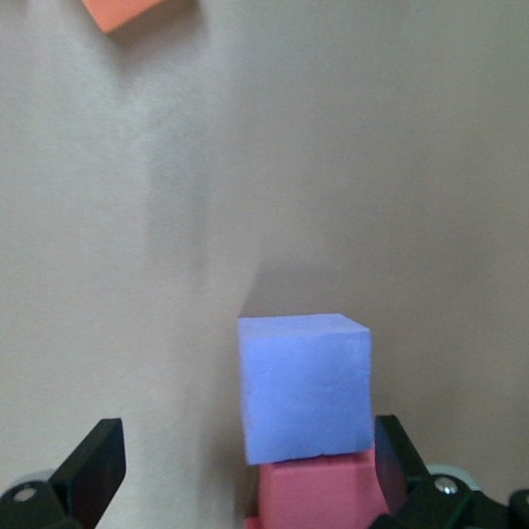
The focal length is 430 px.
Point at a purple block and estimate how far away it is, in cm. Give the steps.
Position in the image: (305, 364)
Edges: (242, 391), (368, 386)
Size in pixels = sqrt((368 - 242)^2 + (391 - 386)^2) = 126 px
Actual size: about 6.0 cm
Distance = focal length * actual size / size in pixels = 430 * 6.0 / 126 = 20.5 cm
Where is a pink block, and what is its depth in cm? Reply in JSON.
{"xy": [327, 490], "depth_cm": 19.7}
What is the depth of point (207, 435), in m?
0.25
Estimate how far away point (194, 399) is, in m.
0.25
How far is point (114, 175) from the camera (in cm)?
24.0
